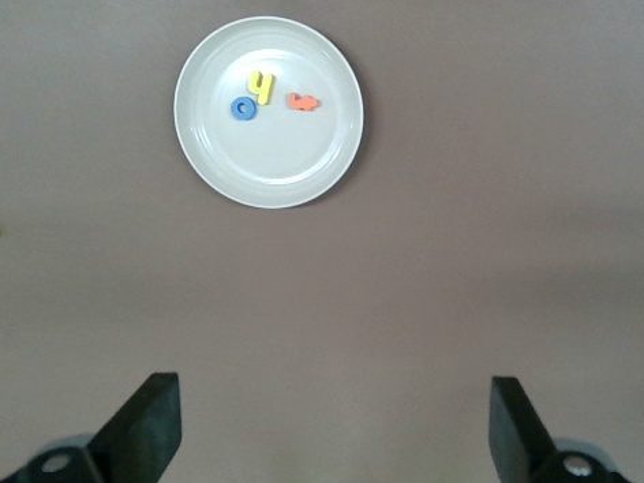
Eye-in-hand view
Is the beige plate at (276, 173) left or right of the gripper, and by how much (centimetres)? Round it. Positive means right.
-9

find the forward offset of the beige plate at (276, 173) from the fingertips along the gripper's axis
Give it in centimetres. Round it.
43

